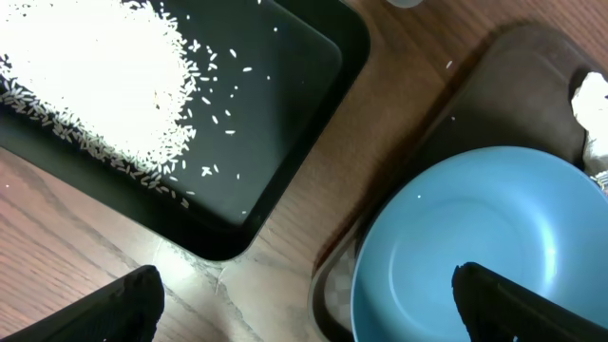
The rice at (85, 77) vs. the black tray at (284, 142): which is farther from the gripper fingertips?
Answer: The rice.
in this photo, which way does the rice at (85, 77) have to slide to end up at the bowl at (475, 248): right or left?
Answer: Right.
Moving the bowl at (475, 248) toward the black tray at (284, 142): up or down, as seen in the picture?
Answer: Up.
